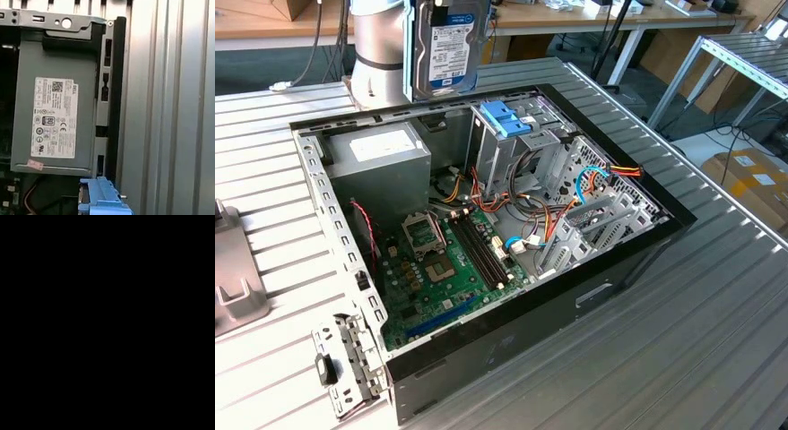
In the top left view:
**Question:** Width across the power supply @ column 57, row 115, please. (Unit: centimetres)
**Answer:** 7.7

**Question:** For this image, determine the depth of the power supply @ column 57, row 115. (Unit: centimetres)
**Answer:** 30.4

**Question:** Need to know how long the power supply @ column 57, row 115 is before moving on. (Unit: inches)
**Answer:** 4.6

